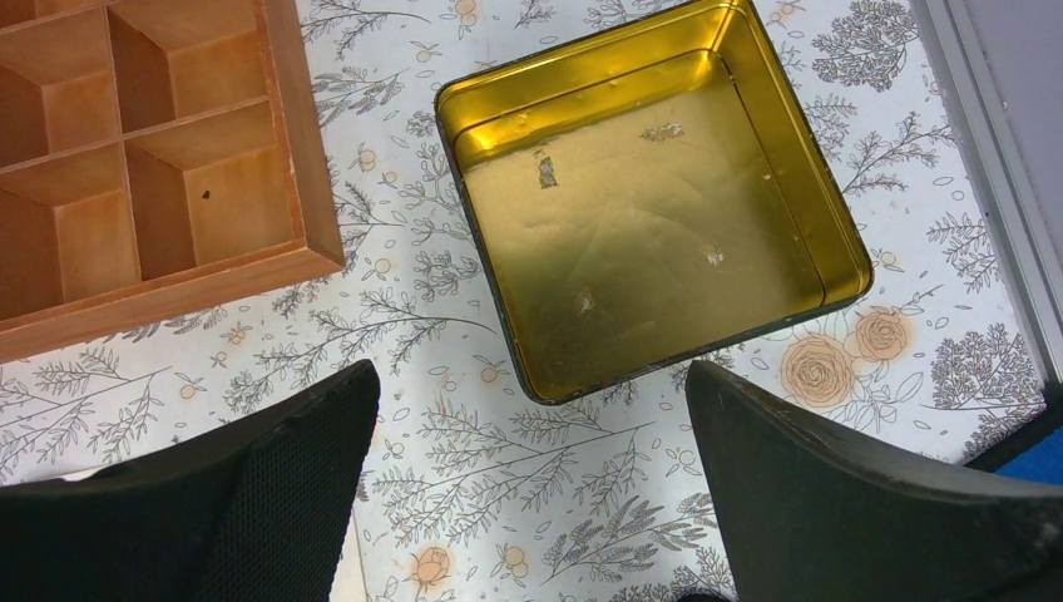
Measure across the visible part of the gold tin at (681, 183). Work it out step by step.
True span ≈ 18.0 cm
Opposite edges: (480, 251), (813, 139)
Apparent span = √((813 - 480)² + (251 - 139)²) = 351 px
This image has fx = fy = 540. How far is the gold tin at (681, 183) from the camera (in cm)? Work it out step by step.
Depth = focal length × true span / apparent span = 540 × 18.0 / 351 = 27.7 cm
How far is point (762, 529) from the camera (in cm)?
10.1
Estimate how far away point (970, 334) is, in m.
0.289
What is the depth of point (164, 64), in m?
0.336
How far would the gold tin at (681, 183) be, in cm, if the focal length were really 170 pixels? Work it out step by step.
Depth = focal length × true span / apparent span = 170 × 18.0 / 351 = 8.7 cm
